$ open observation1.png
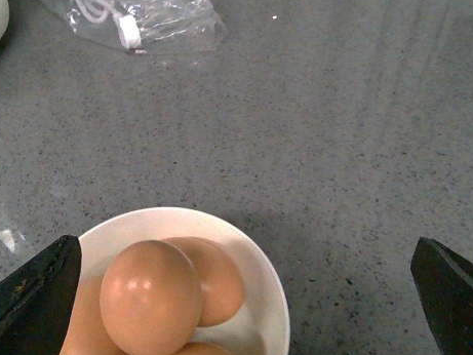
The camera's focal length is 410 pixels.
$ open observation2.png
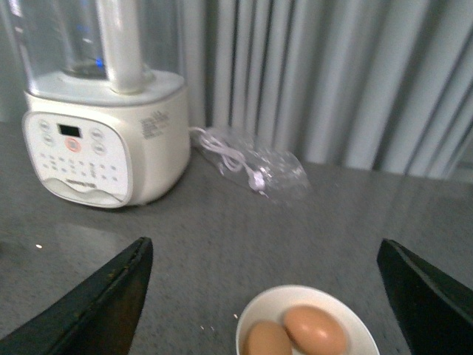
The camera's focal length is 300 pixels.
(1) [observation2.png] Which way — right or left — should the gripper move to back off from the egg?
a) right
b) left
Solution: b) left
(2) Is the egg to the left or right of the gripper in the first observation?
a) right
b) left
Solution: b) left
